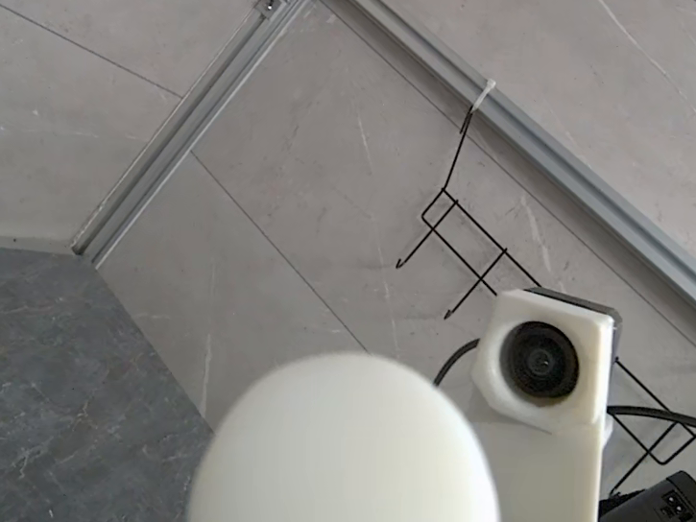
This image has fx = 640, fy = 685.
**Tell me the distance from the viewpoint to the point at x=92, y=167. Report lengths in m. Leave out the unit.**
0.790

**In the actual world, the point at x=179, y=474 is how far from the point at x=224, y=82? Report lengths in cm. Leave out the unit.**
45.0

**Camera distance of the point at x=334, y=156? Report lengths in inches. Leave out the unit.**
31.1

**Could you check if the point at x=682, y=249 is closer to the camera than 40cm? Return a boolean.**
False

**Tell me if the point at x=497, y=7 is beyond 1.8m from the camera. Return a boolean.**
False

